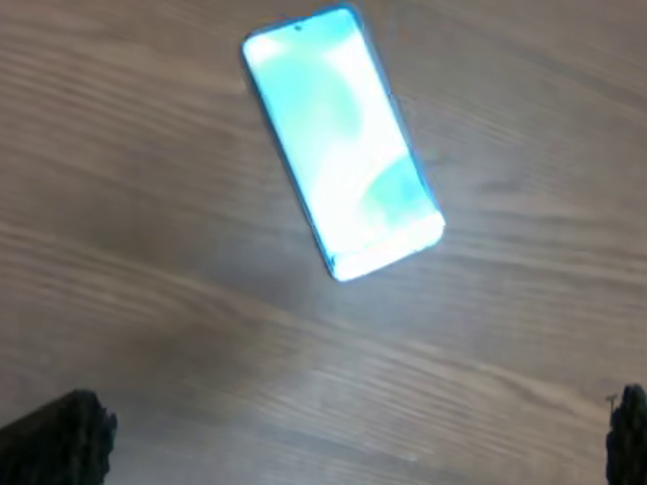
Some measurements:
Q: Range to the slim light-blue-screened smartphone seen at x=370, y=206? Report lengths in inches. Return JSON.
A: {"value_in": 12.9}
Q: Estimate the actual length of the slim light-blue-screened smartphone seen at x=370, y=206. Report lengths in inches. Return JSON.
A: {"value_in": 6.2}
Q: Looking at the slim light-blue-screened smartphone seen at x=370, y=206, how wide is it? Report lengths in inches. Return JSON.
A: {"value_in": 3.0}
